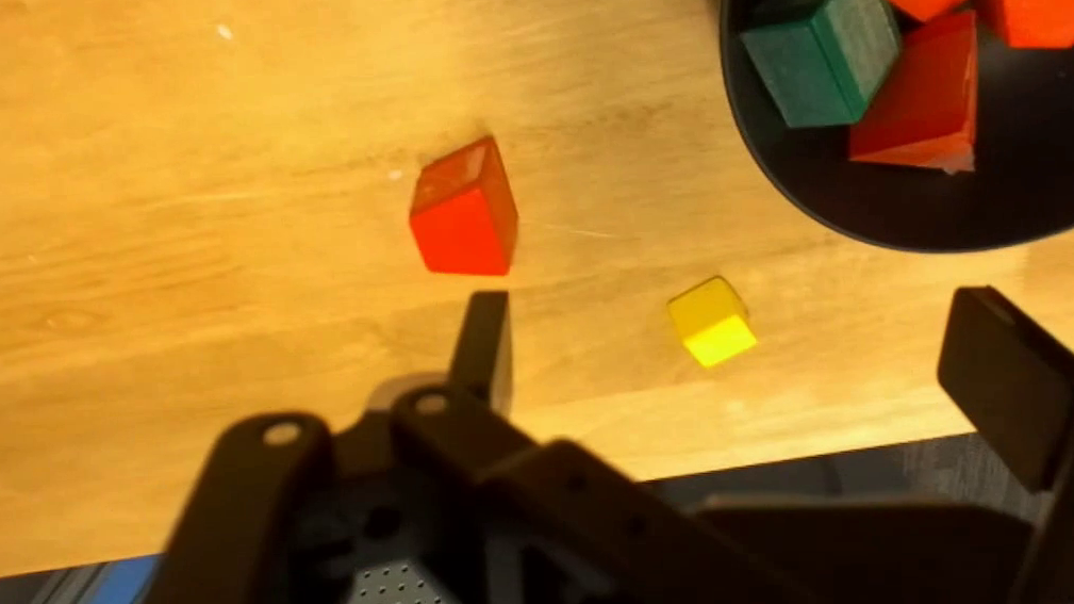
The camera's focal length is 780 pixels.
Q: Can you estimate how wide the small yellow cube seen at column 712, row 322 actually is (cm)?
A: Just about 3.1 centimeters.
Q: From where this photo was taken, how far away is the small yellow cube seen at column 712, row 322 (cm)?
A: Close to 32.6 centimeters.
